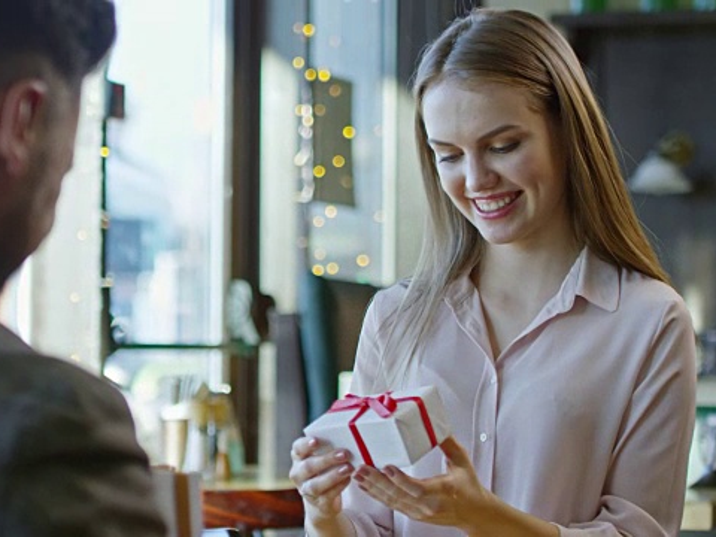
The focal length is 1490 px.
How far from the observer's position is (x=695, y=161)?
6.64m

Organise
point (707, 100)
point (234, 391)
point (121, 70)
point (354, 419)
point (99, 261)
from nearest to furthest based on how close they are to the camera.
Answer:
point (354, 419) → point (99, 261) → point (121, 70) → point (234, 391) → point (707, 100)

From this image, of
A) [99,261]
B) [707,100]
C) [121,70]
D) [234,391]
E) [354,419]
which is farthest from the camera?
[707,100]

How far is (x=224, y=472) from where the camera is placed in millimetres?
3855

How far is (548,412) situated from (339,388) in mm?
1755

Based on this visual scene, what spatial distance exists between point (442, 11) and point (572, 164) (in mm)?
3525

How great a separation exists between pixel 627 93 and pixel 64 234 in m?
3.63

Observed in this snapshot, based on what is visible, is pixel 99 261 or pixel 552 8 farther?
pixel 552 8

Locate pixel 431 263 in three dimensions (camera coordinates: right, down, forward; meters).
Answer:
(0.09, -0.01, 1.88)

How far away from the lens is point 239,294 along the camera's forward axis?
499cm

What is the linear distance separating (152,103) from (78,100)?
4295mm

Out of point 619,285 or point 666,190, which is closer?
point 619,285

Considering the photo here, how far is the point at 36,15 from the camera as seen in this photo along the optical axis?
664 mm

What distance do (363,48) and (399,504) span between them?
424cm

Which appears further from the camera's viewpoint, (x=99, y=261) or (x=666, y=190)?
(x=666, y=190)

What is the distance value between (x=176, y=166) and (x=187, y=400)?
1.47m

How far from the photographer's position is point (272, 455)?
3.83 metres

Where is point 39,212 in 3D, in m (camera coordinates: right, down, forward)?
(-0.15, -0.03, 0.68)

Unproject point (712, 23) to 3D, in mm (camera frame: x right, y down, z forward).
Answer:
(1542, -1068, 6491)

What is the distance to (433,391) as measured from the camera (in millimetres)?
1531

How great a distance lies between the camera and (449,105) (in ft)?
5.58

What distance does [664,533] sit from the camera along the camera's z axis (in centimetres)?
167

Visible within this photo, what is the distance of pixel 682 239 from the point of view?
261 inches
